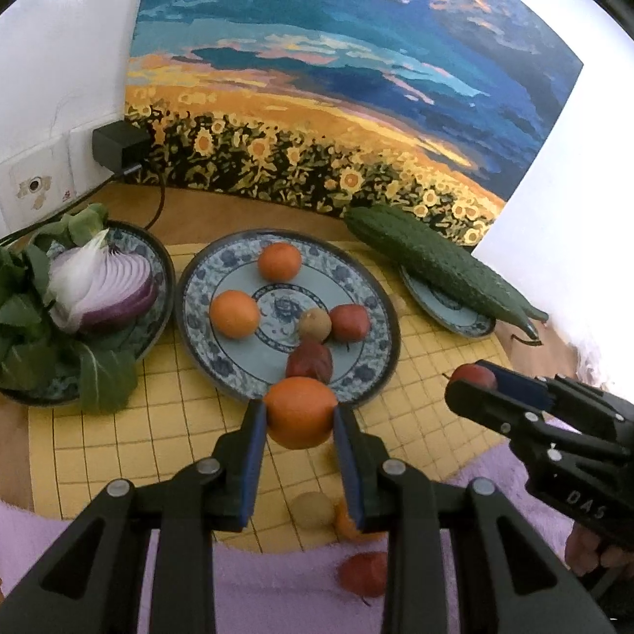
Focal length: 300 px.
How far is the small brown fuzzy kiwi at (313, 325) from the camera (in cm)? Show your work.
Real size ≈ 2.4 cm
Endpoints: (297, 325), (331, 325)
Size in pixels = 331 - 297 = 34 px
Distance = focal length * real size / size in pixels = 300 * 2.4 / 34 = 21.2 cm
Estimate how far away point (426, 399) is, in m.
0.232
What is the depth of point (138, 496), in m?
0.068
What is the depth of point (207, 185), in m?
0.316
